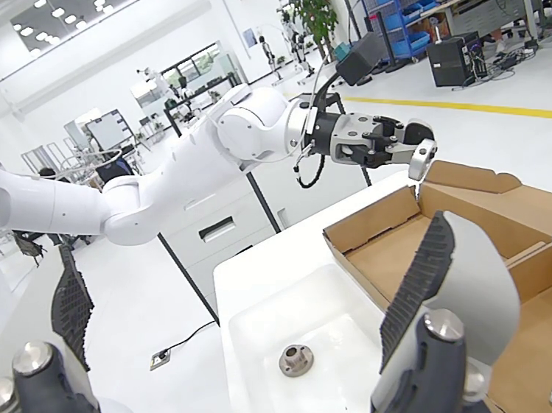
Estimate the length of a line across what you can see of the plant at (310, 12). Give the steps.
True span ≈ 50.8 cm
Endpoints: (298, 20), (329, 0)
Span in the image = √((329 − 298)² + (20 − 0)²) = 37 px
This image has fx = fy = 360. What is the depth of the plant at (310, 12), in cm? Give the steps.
Depth = focal length × true span / span in the image = 360 × 50.8 / 37 = 494.3 cm
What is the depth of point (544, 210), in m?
0.66
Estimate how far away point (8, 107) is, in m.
6.21
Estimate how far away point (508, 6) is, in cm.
349.3
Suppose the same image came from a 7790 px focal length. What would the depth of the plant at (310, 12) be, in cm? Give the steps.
Depth = focal length × true span / span in the image = 7790 × 50.8 / 37 = 10695.5 cm
